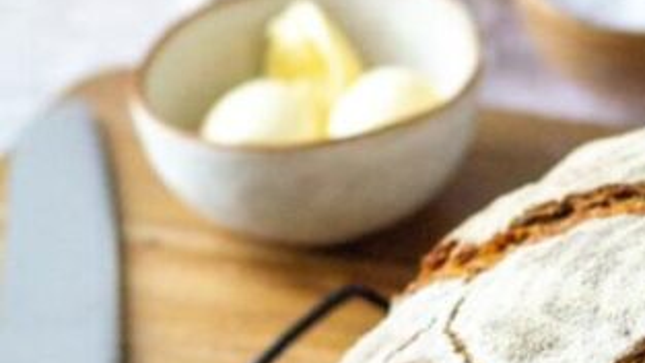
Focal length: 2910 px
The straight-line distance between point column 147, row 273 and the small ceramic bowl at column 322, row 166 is 0.069 metres.
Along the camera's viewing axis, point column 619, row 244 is 0.696 metres out.
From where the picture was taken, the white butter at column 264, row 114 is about 0.827 metres away.
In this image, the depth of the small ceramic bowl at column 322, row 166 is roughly 0.810 metres.
